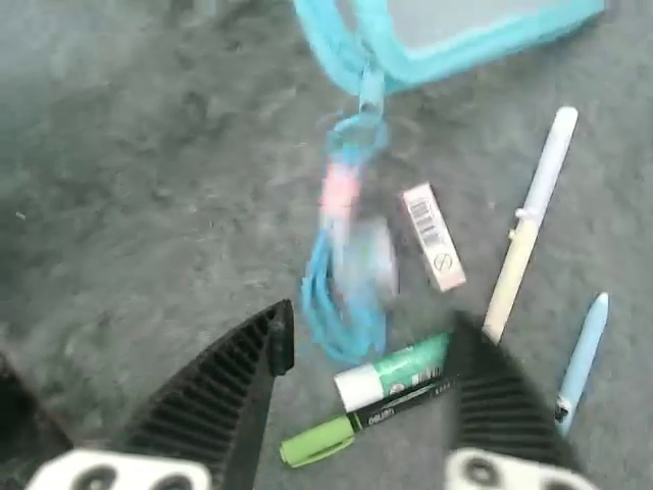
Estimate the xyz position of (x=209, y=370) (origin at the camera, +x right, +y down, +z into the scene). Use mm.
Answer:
(-28, 28, 103)

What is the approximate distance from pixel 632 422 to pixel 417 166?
8.41 inches

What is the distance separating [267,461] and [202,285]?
104 mm

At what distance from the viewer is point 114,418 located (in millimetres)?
241

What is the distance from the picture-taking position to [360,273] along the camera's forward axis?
0.841 feet

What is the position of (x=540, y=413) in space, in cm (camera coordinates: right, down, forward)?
(3.9, 3.2, 8.9)

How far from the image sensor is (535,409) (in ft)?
0.294

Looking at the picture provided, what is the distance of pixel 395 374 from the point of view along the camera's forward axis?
0.245m

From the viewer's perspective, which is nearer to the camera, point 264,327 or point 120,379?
point 264,327

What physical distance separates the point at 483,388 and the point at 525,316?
0.198 meters

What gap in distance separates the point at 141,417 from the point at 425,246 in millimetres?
184

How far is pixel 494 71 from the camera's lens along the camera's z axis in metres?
0.263

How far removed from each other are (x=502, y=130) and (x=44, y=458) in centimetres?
29.9

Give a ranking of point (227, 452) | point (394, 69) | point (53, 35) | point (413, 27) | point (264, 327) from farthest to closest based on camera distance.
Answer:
point (413, 27), point (53, 35), point (394, 69), point (264, 327), point (227, 452)

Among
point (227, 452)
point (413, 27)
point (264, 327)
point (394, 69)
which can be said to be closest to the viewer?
point (227, 452)

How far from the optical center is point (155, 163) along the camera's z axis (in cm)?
23.5

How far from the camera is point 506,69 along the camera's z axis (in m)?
0.265

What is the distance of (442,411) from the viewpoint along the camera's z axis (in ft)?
0.885

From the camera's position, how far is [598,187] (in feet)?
0.915

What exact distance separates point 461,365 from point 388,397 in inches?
6.19

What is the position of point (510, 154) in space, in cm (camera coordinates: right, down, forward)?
(10.1, -5.3, 26.8)

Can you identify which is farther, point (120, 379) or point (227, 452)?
point (120, 379)

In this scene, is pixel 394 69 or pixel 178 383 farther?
pixel 394 69
